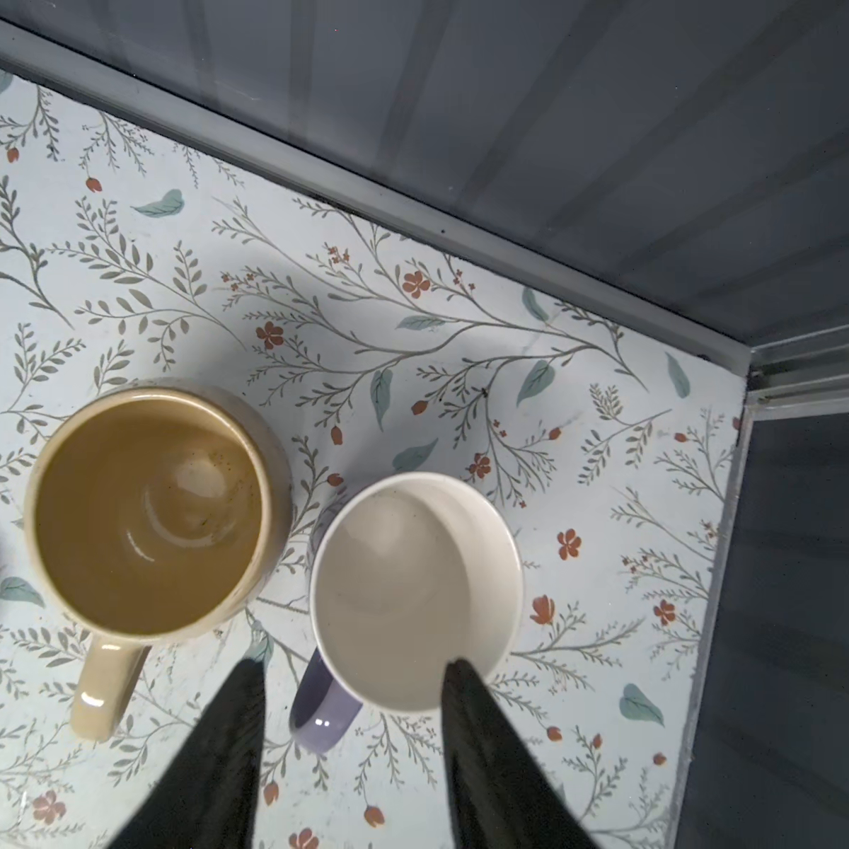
- After a left-right flip of the image, is the pale lilac ceramic mug near 415,581 to the right or left of the tan mug near 156,523?
= left
- If the image is rotated 180 degrees, which side of the tan mug near 156,523 does the pale lilac ceramic mug near 415,581 end up on: right or left?
= left
